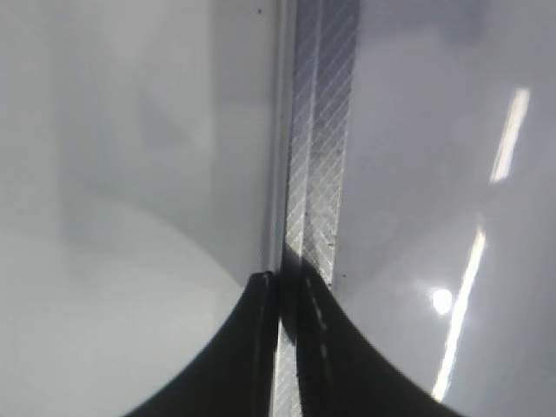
Input: At what distance from the camera does the spot at (490, 198) appear?
A: 3.8 inches
B: 5.4 inches
Output: B: 5.4 inches
Input: Is the spot at (281, 183) in excess of 3.6 inches from the lens?
A: No
B: Yes
Output: B: Yes
Input: how far away is the spot at (274, 53) from the camera in this shot
A: 4.2 inches
B: 15.6 inches
C: 8.1 inches
D: 2.2 inches
Output: A: 4.2 inches
Input: Now find how far the spot at (319, 159) is from the spot at (456, 92).
A: 1.7 inches
B: 0.4 inches
C: 0.8 inches
Output: A: 1.7 inches
